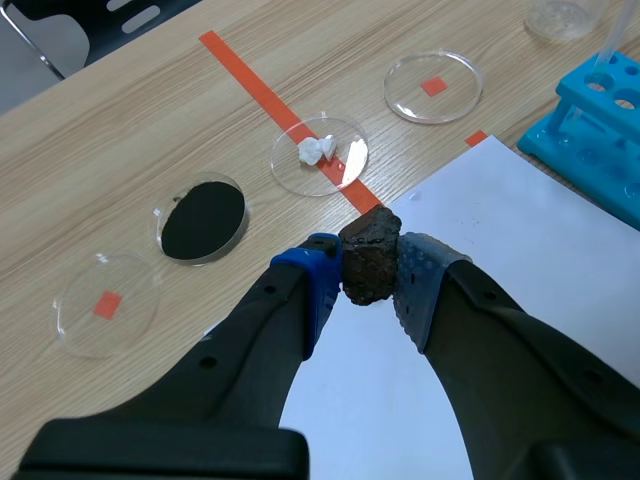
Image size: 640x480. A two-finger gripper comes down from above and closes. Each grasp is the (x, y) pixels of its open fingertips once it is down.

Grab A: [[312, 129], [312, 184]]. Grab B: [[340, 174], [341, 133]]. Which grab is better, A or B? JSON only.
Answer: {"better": "A", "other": "slips"}

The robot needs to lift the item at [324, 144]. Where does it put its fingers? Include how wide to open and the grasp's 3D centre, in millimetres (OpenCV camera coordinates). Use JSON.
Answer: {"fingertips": [[316, 176], [317, 135]], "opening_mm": 46, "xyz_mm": [-6, -84, 360]}

